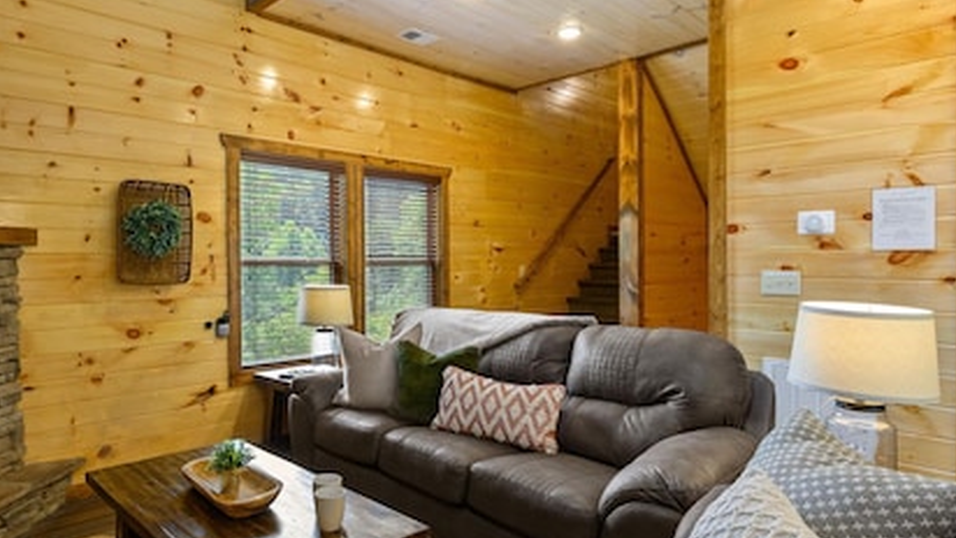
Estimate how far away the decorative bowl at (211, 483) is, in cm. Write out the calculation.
Edge pixels: (191, 459), (268, 507)
Actual size ≈ 30.2 cm
Apparent size = √((268 − 191)² + (507 − 459)²) = 91 px
Focal length ≈ 610 px
Distance = focal length × actual size / apparent size = 610 × 30.2 / 91 = 202.4 cm
